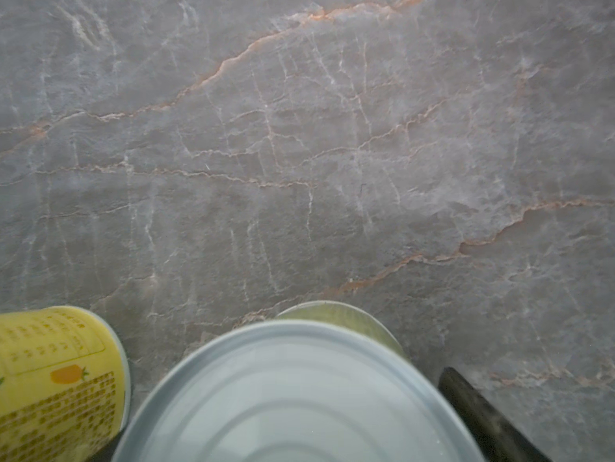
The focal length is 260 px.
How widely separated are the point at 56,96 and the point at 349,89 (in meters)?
0.160

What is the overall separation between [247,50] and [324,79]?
45mm

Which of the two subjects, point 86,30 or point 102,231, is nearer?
point 102,231

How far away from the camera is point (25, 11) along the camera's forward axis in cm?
16.6

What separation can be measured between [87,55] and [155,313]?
0.141m

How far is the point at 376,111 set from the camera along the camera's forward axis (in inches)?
4.86

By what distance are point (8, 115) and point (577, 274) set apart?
0.289 meters

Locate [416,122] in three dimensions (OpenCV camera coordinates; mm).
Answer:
(51, -47, 120)

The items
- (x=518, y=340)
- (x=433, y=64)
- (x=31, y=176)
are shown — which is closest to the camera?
(x=518, y=340)

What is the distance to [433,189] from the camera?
4.47 inches

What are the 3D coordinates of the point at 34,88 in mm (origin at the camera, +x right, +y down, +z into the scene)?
(-152, -74, 155)

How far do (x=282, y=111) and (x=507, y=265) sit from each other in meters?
0.119

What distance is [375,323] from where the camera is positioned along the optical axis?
10.6cm

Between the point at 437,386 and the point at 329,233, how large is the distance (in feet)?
0.232

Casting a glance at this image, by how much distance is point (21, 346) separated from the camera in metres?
0.096

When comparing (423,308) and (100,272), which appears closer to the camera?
(423,308)

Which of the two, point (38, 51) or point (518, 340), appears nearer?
point (518, 340)

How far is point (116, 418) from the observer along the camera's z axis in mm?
113

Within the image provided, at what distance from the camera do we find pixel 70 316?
0.118 m

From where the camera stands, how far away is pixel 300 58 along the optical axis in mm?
134

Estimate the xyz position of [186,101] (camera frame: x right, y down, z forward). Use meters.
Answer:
(-0.062, -0.063, 0.139)

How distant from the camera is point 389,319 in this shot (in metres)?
0.108

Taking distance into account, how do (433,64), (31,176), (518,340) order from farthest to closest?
(31,176)
(433,64)
(518,340)
